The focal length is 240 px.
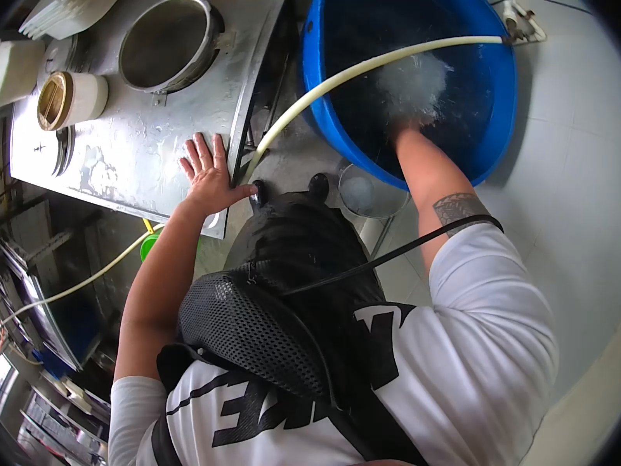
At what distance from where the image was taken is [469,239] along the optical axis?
19.9 cm

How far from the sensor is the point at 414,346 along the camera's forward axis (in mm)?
153

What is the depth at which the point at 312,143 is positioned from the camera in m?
1.186

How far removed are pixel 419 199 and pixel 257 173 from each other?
3.324ft

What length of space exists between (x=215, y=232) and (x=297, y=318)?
415 mm

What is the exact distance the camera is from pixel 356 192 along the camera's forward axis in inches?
41.83

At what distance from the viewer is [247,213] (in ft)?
4.406

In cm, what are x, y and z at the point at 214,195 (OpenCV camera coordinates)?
(-18.3, -7.2, 42.9)

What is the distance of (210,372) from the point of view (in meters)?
0.174

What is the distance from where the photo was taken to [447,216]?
0.788ft

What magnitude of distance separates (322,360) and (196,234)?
342 millimetres

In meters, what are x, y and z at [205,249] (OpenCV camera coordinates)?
(-0.676, 0.103, 1.443)

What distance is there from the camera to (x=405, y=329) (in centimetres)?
17.3

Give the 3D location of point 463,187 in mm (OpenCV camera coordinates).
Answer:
(195, -58, 256)

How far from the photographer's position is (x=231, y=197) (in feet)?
1.476

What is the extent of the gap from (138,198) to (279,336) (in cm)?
55.0
